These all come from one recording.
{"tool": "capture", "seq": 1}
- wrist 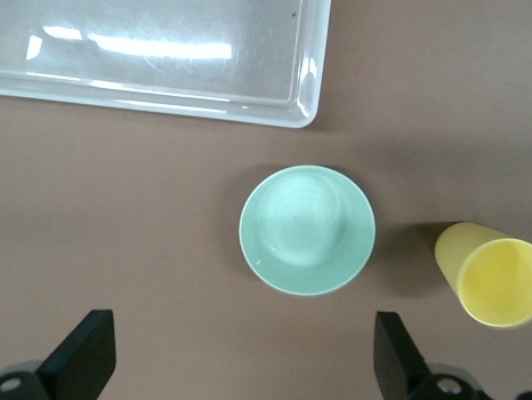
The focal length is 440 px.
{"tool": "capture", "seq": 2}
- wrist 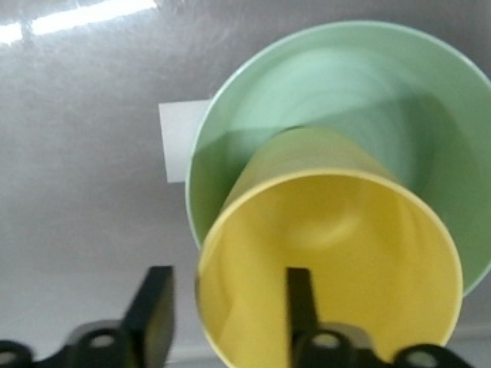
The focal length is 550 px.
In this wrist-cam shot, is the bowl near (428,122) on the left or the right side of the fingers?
Right

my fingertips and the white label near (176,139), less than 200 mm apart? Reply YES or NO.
YES

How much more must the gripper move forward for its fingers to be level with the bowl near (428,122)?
72 mm

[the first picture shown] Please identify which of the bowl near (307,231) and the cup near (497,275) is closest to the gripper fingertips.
The bowl

